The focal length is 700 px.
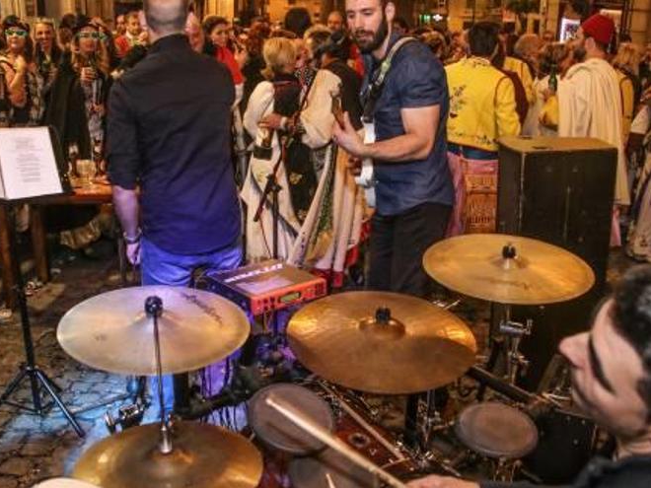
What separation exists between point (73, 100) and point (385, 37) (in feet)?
12.1

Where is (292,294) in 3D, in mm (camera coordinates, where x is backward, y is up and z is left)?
(-3108, -223, 147)

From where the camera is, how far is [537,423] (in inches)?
109

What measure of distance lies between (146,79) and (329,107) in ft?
7.33

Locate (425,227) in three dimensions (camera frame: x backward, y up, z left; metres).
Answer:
(-3.53, 0.08, -0.50)

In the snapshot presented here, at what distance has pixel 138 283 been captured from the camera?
5.12m

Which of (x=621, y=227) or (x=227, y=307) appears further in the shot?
(x=621, y=227)

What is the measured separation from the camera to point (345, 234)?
17.8 ft

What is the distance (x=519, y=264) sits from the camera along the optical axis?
2949 millimetres

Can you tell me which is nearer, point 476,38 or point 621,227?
point 476,38

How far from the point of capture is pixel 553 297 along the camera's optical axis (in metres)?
2.72

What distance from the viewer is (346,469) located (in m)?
2.07

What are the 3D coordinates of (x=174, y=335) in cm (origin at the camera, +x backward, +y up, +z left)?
(-232, -31, 51)

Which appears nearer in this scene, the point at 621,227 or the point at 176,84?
the point at 176,84

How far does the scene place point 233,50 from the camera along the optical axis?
29.5ft

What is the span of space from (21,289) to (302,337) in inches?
75.9

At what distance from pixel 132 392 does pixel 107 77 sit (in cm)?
351

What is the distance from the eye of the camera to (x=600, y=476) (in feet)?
4.61

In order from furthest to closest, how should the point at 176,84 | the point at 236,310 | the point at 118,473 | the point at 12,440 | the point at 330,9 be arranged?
the point at 330,9
the point at 12,440
the point at 176,84
the point at 236,310
the point at 118,473

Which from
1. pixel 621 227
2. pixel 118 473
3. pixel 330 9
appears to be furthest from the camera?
pixel 330 9

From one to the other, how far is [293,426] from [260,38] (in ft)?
24.7

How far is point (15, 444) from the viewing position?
3.58 metres

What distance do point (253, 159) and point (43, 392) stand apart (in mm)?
2269
